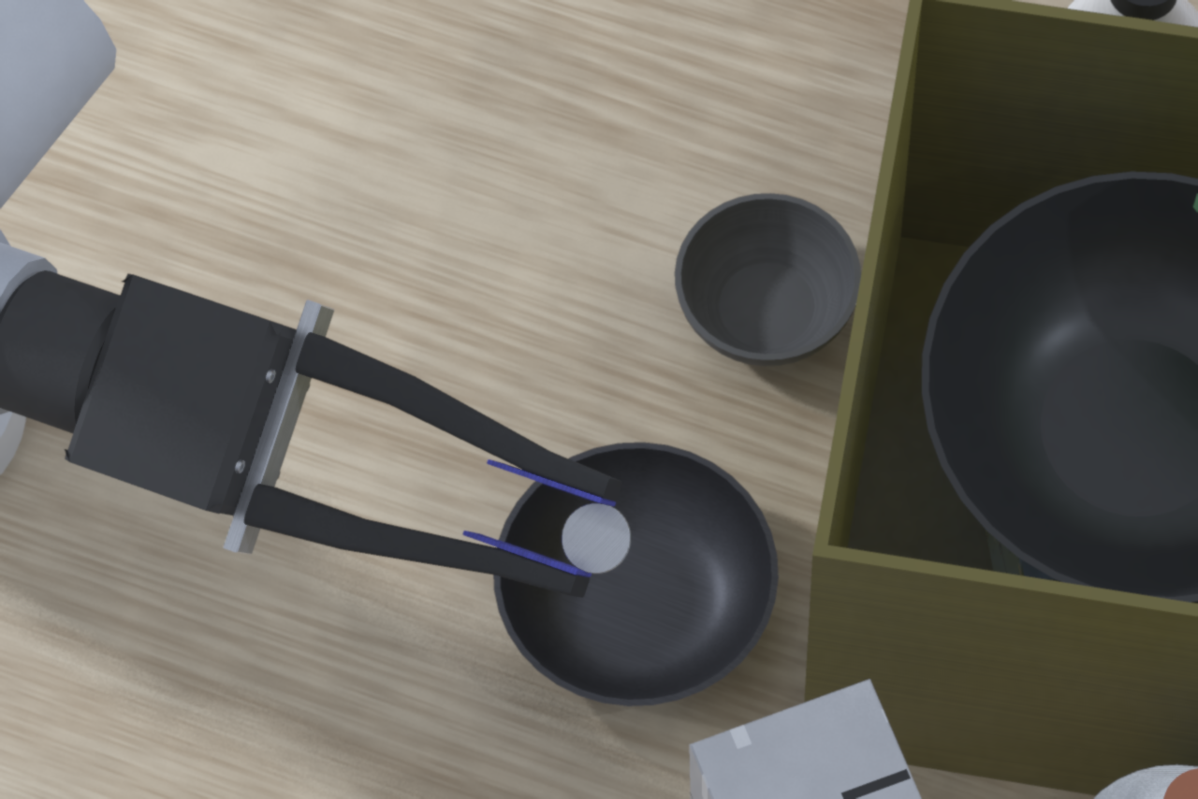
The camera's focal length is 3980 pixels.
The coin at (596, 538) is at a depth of 1.4 meters.
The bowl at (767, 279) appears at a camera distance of 1.8 meters.
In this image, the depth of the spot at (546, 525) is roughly 1.8 meters.
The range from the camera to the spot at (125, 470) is 1.4 meters.
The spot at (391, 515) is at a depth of 1.8 meters.
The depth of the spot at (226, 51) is 1.9 meters.
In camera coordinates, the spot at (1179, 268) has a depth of 1.7 meters.
